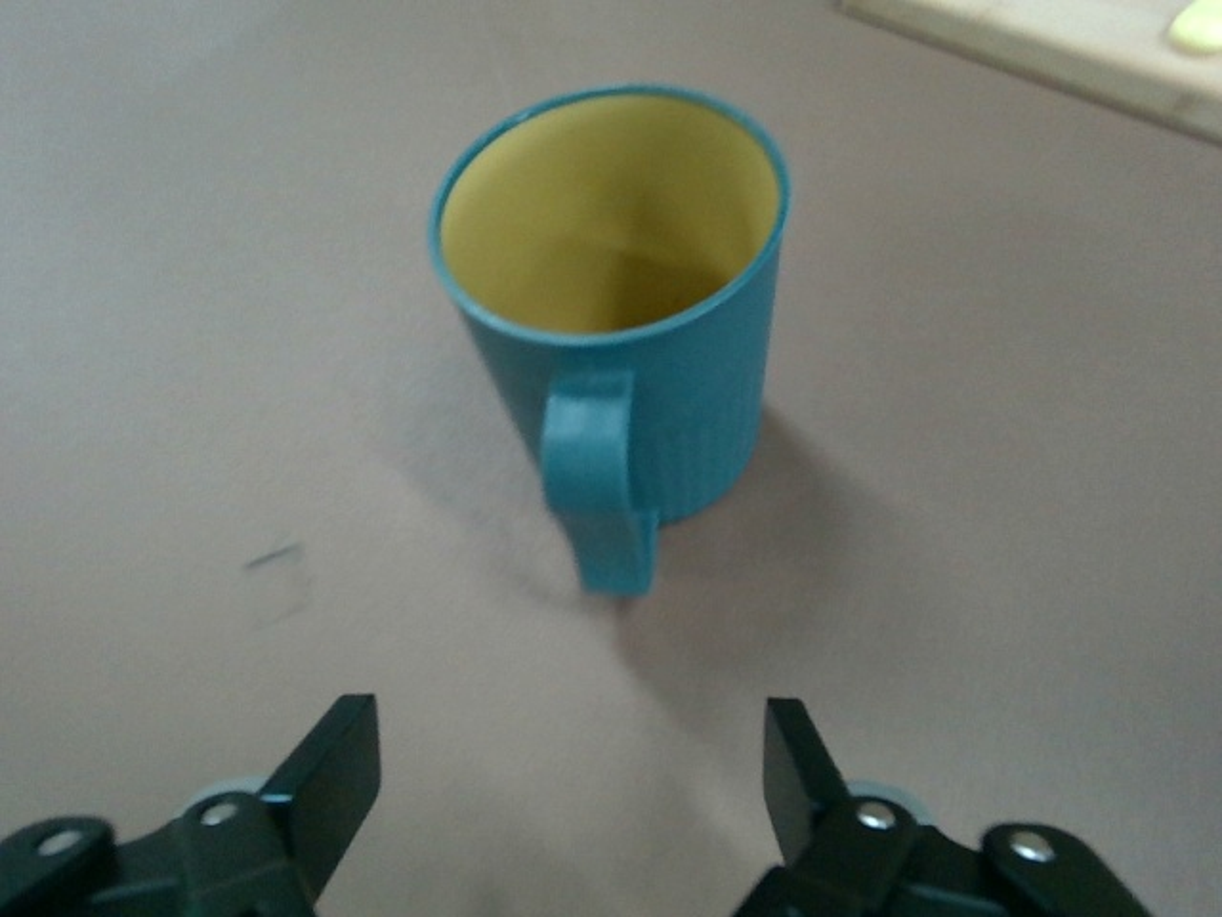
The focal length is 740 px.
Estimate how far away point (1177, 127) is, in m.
0.287
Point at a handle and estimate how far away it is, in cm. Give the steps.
Location: (583, 449)
Opposite edges: (547, 494), (629, 479)
Size in pixels = √((629 - 547)² + (494 - 479)²) = 83 px
Physical size ≈ 1.7 cm
Depth = focal length × physical size / size in pixels = 740 × 1.7 / 83 = 15.2 cm
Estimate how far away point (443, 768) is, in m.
0.202
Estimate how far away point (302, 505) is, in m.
0.249
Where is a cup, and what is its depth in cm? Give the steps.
Location: (604, 230)
Opposite edges: (554, 98), (733, 480)
Size in pixels = √((733 - 554)² + (480 - 98)²) = 422 px
Physical size ≈ 11.5 cm
Depth = focal length × physical size / size in pixels = 740 × 11.5 / 422 = 20.2 cm
